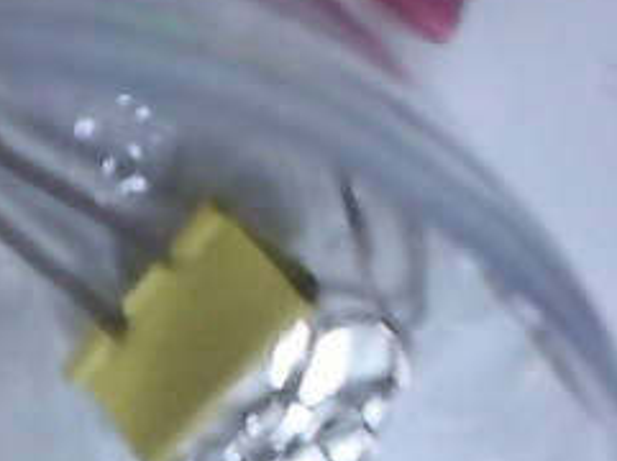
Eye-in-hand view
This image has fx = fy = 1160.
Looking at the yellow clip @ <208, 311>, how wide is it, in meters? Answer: 0.015
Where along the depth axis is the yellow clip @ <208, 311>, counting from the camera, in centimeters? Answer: 12.6
